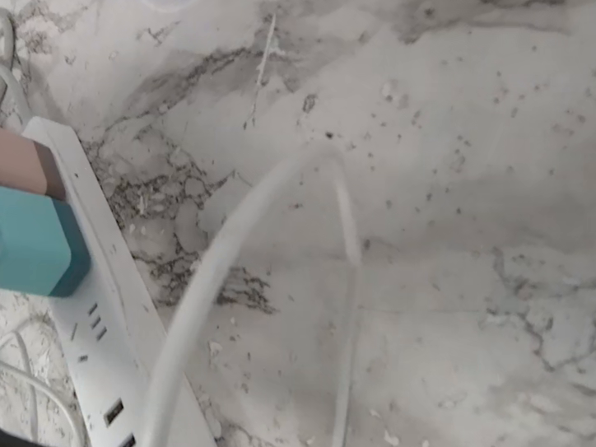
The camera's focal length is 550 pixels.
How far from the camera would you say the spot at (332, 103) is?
about 21.7cm
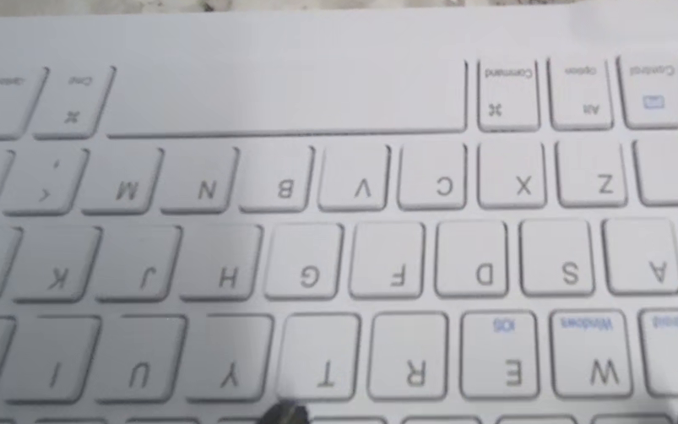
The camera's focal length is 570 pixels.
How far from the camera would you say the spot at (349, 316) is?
about 12.0cm
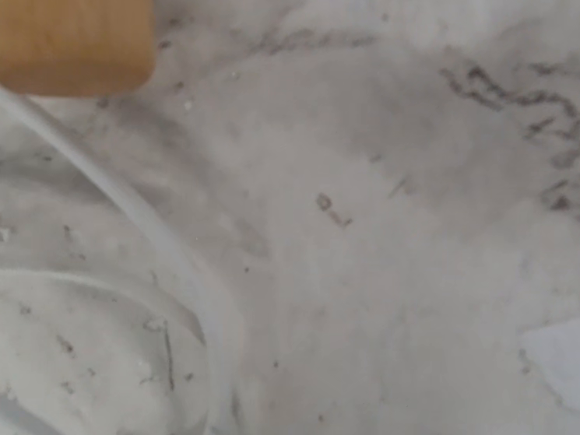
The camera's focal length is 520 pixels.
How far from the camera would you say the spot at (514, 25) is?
about 8.3cm
